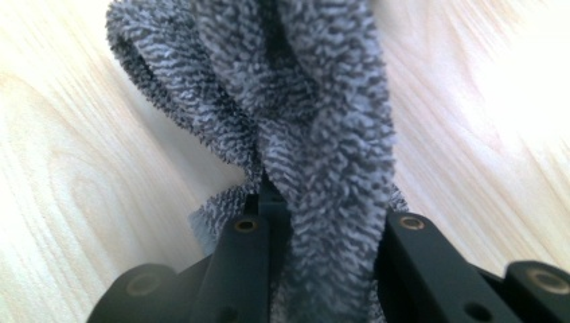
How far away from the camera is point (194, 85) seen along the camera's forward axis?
84 mm

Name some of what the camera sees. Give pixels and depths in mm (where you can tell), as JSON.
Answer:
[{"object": "pale wood-grain desk", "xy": [82, 202], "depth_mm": 114}, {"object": "grey woven terry cloth", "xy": [316, 113]}]

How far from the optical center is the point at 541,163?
0.145 metres

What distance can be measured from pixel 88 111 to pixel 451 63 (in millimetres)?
169

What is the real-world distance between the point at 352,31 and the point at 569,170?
6.23 inches

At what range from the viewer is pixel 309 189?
0.073 meters

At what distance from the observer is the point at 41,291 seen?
0.108 m

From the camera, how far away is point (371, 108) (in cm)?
6.4

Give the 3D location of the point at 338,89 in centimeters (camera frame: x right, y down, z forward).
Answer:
(1.2, -1.6, 6.5)

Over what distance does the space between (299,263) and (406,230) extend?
0.091 ft

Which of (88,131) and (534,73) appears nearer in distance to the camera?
(88,131)

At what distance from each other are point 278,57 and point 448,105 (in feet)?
0.345

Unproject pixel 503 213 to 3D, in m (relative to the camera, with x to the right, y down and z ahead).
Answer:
(0.105, 0.025, 0.139)

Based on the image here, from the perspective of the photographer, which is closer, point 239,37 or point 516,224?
point 239,37

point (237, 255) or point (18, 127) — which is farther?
point (18, 127)

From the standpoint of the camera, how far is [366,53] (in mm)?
63

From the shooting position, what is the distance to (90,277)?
0.111 metres

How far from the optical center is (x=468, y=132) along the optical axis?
142 millimetres
